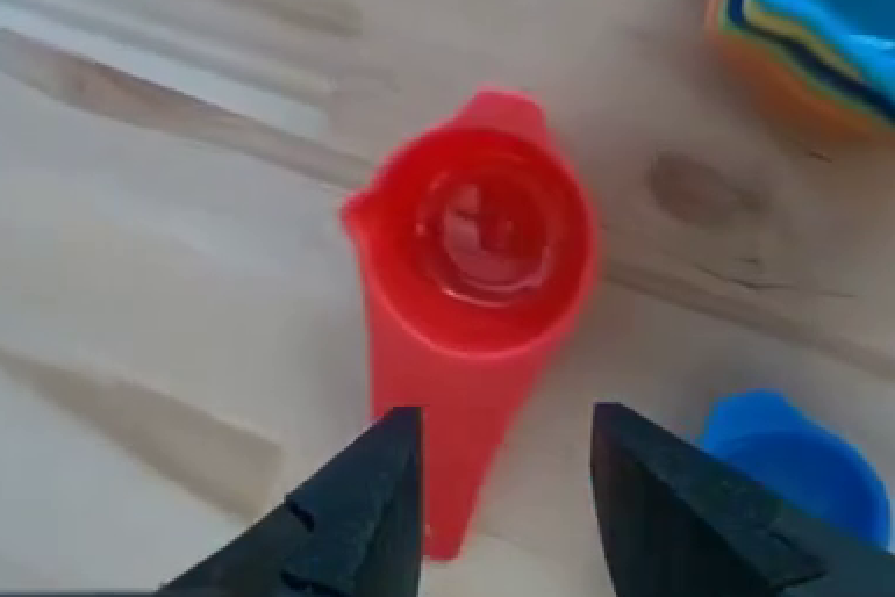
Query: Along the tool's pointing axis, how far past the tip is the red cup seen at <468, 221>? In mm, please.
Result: Close to 107 millimetres.
